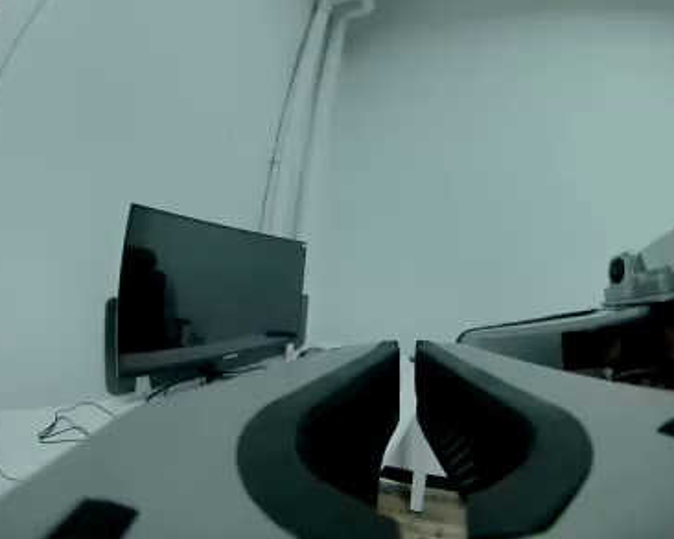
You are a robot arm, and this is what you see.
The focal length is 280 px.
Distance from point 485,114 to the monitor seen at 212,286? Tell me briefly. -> Looks like 136.8 cm.
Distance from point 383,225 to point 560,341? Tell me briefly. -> Looks like 125.6 cm.
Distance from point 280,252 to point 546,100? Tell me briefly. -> Looks like 143.6 cm.
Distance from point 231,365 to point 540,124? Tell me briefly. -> Looks like 165.1 cm.
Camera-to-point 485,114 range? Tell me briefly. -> Its depth is about 109.9 cm.
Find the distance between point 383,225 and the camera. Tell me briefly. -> Close to 133.2 cm.
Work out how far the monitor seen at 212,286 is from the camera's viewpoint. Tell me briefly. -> Maybe 75.7 cm.
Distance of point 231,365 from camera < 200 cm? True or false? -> True
